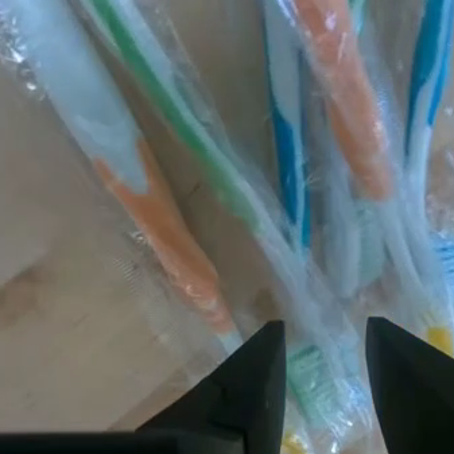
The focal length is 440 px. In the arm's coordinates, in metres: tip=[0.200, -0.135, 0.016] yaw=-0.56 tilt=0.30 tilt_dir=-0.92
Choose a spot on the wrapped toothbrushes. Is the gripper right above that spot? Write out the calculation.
Wrapped toothbrushes: pixel (301, 202)
Spot straight below the gripper: (304, 283)
Error right in the image ~ -0.002 m
Error up in the image ~ 0.026 m
Image right, in the arm's axes = (cos(yaw), sin(yaw)) = (cos(-0.56), sin(-0.56)) = (0.847, -0.531)
Image up, in the arm's axes = (-sin(yaw), cos(yaw)) = (0.531, 0.847)
Move = error right * image right + error up * image up = -0.002 * (0.847, -0.531) + 0.026 * (0.531, 0.847) = (0.012, 0.023) m
Target = tip + move = (0.200, -0.135) + (0.012, 0.023) = (0.212, -0.112) m
Distance to move = sqrt(0.012**2 + 0.023**2) = 0.026 m
Lined up (within 0.02 m)? 0.026 >= 0.02, so no
